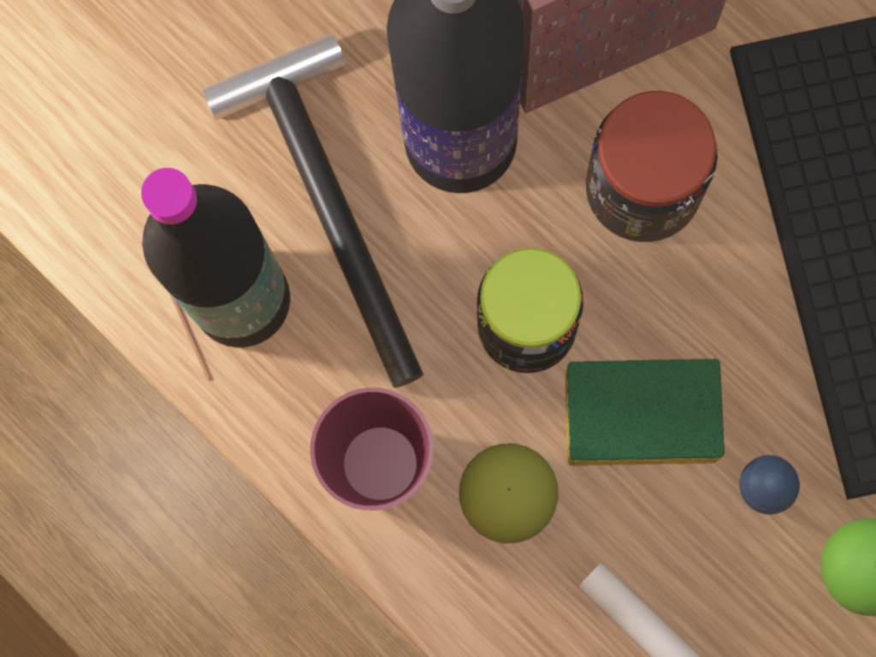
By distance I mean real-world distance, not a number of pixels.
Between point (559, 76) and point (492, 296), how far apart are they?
194mm

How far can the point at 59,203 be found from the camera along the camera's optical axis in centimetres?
128.0

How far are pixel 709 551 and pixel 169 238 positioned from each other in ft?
1.541

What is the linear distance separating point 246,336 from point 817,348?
0.424 meters

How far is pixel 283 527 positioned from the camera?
1.939 metres

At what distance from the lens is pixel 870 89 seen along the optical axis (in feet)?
4.139

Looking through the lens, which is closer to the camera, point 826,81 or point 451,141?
point 451,141

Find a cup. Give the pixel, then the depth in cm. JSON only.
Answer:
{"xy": [371, 448], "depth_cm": 123.3}

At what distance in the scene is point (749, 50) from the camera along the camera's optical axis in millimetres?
1273

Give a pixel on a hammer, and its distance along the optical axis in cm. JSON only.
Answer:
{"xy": [322, 186], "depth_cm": 125.0}

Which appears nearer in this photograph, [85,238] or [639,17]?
[639,17]

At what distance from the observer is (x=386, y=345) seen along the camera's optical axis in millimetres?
1227

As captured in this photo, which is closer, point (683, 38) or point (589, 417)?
point (589, 417)

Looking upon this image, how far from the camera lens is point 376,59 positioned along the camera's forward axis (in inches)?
51.00

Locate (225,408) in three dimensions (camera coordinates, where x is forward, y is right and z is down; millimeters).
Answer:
(1246, -161, 60)

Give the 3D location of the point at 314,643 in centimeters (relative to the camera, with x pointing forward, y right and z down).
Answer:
(191.2, -14.4, 36.6)

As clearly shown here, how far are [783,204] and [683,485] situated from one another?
226mm

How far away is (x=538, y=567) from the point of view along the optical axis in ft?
3.990

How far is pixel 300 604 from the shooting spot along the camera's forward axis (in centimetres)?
192.1
